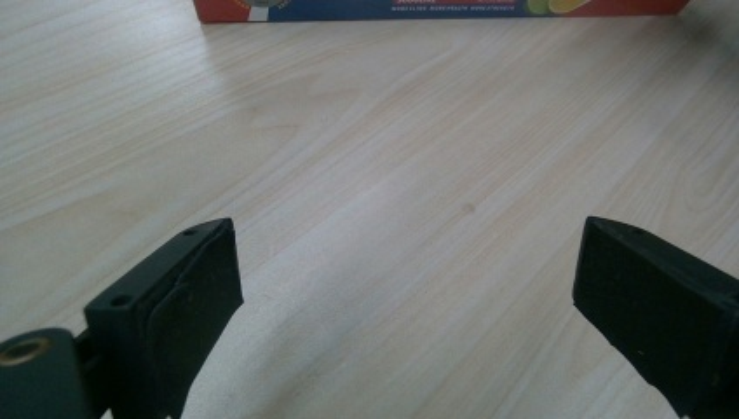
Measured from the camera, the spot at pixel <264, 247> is 16.0 cm away.
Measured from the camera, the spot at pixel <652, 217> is 19.6 cm away.
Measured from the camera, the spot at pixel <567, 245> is 18.1 cm away.
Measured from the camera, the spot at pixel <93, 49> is 19.1 cm away.
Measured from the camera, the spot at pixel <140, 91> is 18.5 cm away.
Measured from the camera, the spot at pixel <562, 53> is 24.2 cm away.
